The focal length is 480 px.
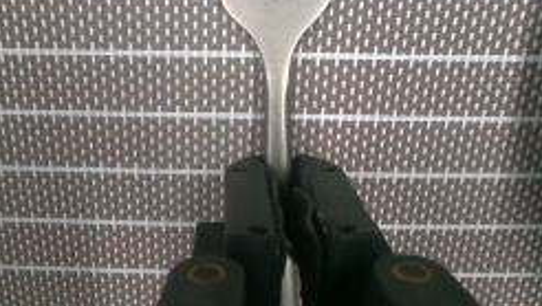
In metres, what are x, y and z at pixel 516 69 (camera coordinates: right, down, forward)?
(0.051, -0.017, 0.104)

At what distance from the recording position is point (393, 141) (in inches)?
4.26

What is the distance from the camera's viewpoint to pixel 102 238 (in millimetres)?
113

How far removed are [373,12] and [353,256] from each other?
0.168ft

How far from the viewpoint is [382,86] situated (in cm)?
10.4

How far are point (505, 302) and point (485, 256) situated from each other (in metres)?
0.015

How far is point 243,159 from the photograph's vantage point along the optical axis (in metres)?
0.104

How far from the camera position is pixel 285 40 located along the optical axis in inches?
3.85

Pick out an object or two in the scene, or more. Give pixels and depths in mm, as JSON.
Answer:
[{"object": "placemat", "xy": [485, 113], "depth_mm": 107}]

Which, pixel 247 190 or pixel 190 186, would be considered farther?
pixel 190 186

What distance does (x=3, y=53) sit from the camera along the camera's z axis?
3.81 inches

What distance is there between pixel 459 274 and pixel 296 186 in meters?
0.056

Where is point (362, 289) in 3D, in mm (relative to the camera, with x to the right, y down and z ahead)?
(14, 21, 76)

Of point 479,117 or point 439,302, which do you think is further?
point 479,117

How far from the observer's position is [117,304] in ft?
0.392

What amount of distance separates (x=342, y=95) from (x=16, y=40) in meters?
0.069

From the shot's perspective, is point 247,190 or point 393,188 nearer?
point 247,190

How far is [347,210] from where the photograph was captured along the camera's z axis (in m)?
0.078
